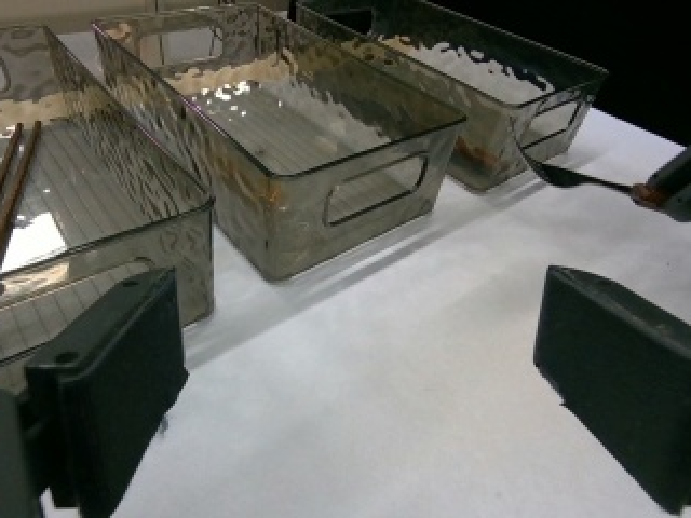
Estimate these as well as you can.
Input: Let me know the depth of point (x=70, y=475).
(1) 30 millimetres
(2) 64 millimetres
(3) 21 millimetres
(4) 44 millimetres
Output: 2
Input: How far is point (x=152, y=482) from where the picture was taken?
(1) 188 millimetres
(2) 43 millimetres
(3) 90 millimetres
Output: 1
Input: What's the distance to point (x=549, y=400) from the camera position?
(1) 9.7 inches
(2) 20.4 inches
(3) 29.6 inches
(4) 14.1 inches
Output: 1
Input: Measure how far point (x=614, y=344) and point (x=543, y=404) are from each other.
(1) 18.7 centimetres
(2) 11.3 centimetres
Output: 1
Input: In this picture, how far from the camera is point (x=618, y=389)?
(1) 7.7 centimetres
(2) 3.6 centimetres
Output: 1
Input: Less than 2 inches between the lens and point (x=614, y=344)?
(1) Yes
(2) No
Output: 2
